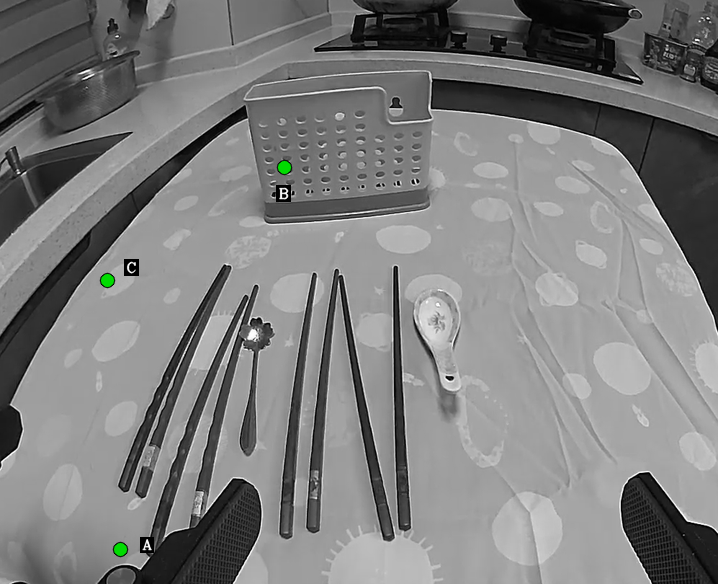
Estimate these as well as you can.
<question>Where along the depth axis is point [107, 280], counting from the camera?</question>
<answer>Roughly 45.1 cm.</answer>
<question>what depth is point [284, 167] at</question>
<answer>Roughly 45.0 cm.</answer>
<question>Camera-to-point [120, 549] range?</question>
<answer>Roughly 23.3 cm.</answer>
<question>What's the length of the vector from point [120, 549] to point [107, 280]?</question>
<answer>Roughly 30.8 cm.</answer>
